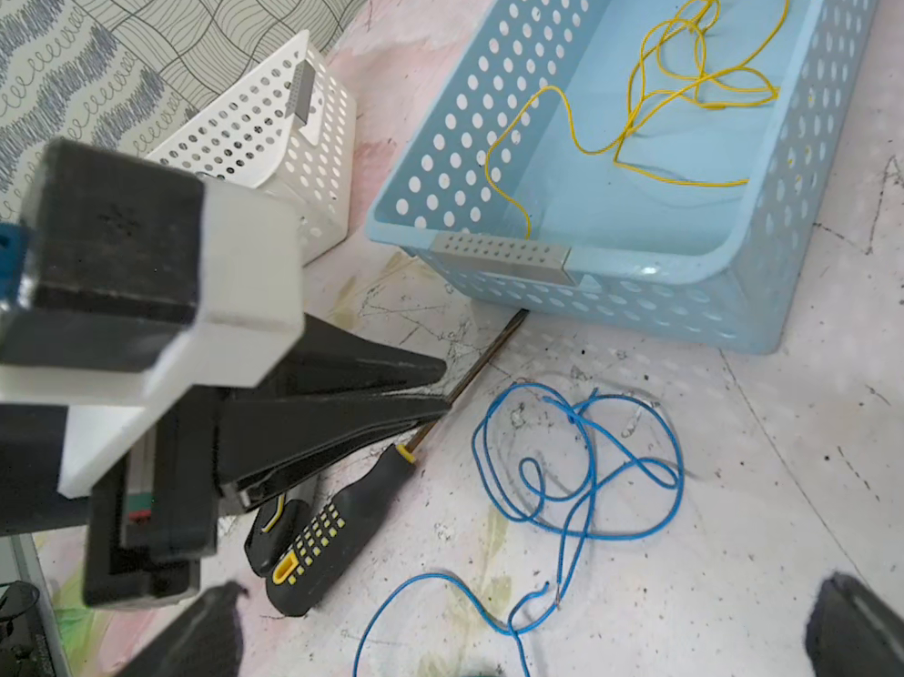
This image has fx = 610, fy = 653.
[request] would 8 centimeters of forward travel leave the gripper short of the screwdriver at pixel (344, 525)
True or false?
[reply] true
[request] How far should you strafe to line up with the screwdriver at pixel (344, 525)?
[reply] left by 9.2 centimeters
